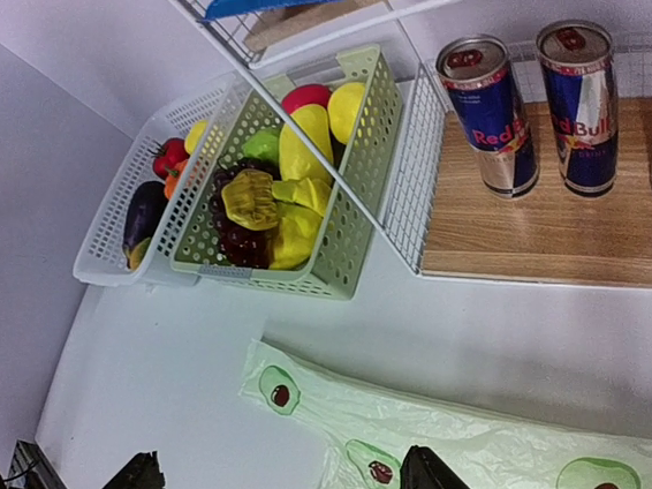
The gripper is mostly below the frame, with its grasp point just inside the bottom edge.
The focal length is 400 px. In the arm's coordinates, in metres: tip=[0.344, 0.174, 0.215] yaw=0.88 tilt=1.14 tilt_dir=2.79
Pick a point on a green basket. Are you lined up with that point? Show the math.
Green basket: pixel (331, 275)
Where the gripper would land, going straight down: (462, 473)
Error right in the image ~ -0.072 m
Error up in the image ~ 0.177 m
Image right, in the arm's axes = (cos(yaw), sin(yaw)) = (cos(0.88), sin(0.88)) = (0.637, 0.771)
Image up, in the arm's axes = (-sin(yaw), cos(yaw)) = (-0.771, 0.637)
Move = error right * image right + error up * image up = -0.072 * (0.637, 0.771) + 0.177 * (-0.771, 0.637) = (-0.182, 0.057) m
Goal = tip + move = (0.344, 0.174) + (-0.182, 0.057) = (0.162, 0.231) m
Length of the move = sqrt((-0.182)**2 + 0.057**2) = 0.191 m
Lined up (within 0.02 m)? 0.191 >= 0.02, so no
